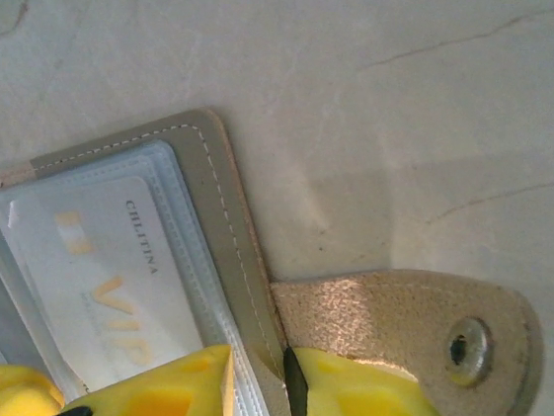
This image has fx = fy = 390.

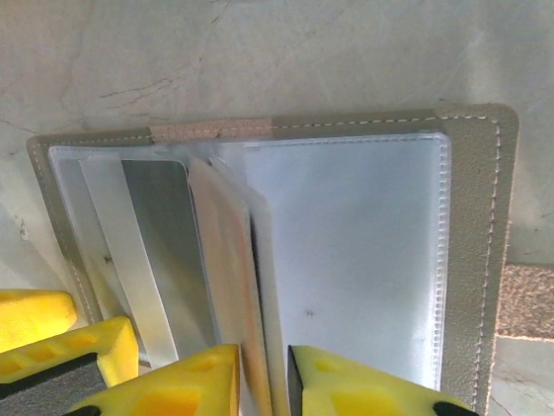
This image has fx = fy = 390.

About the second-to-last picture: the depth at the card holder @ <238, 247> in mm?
About 84 mm from the camera.
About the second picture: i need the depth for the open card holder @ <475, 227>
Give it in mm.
I'd estimate 101 mm.
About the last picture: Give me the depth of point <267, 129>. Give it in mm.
Point <267, 129> sits about 114 mm away.
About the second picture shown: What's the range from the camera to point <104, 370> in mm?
It's about 118 mm away.
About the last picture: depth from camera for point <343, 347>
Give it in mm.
It's 119 mm away.
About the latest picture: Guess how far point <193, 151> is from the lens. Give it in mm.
I'd say 119 mm.
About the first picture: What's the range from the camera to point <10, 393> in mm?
The depth is 93 mm.
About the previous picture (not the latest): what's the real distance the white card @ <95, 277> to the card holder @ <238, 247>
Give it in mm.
Straight line: 44 mm.
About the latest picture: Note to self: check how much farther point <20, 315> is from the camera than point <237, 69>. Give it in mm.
47 mm.
